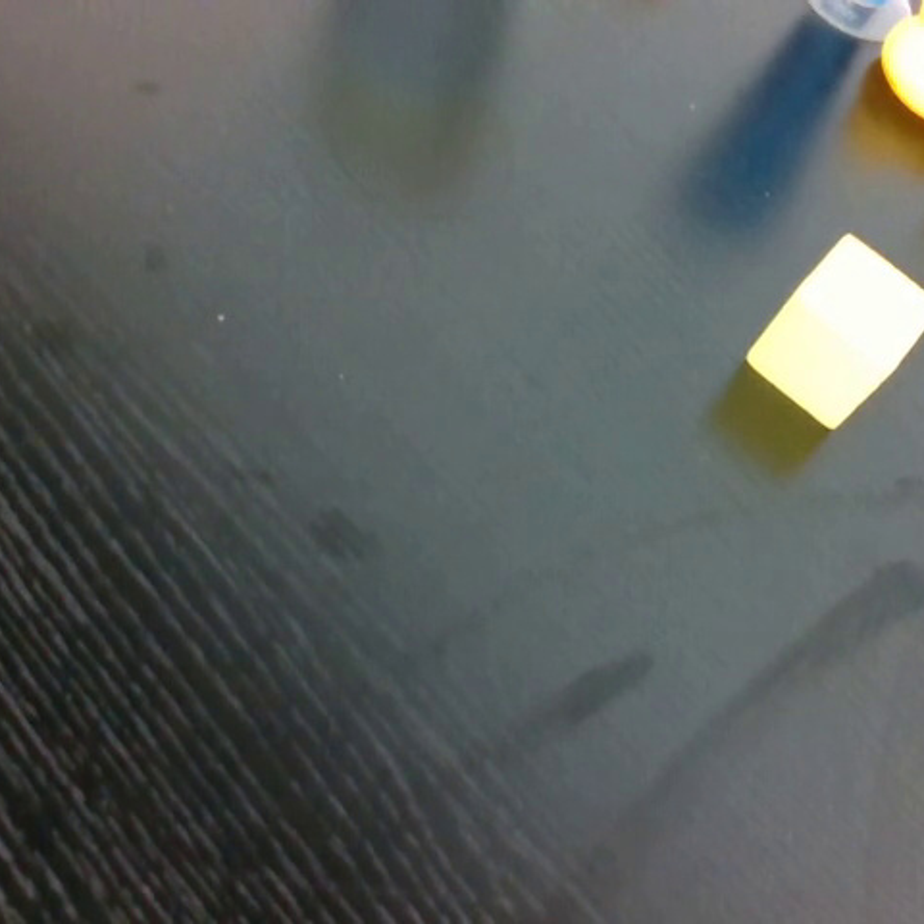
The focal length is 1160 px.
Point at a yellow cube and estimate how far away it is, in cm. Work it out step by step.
Pixel: (842, 326)
Edges: (788, 401), (894, 268)
Size in the image = sqrt((894 - 788)^2 + (401 - 268)^2) = 170 px
Actual size ≈ 5.1 cm
Depth = focal length * actual size / size in the image = 1160 * 5.1 / 170 = 34.8 cm
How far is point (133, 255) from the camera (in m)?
0.320
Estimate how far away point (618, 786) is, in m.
0.296
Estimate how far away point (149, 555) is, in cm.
28.2
